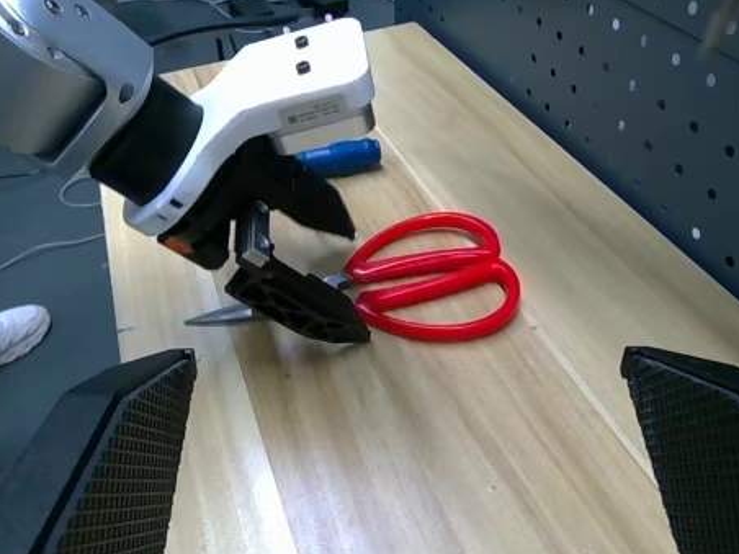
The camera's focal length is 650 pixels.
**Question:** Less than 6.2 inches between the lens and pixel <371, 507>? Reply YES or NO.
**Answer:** NO

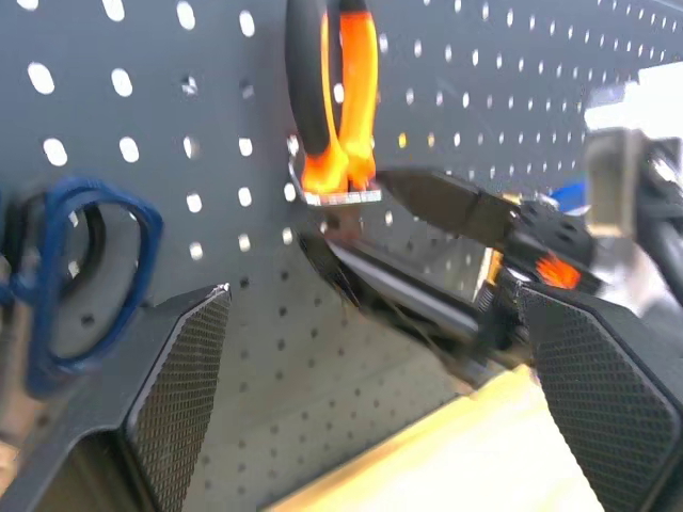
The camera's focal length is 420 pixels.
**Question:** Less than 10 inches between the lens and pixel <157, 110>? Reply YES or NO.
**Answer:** YES

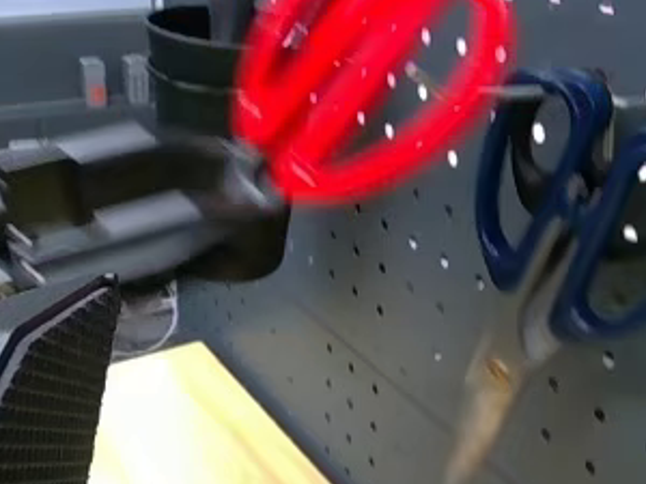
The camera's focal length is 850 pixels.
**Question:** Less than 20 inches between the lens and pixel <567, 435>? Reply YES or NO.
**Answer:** YES

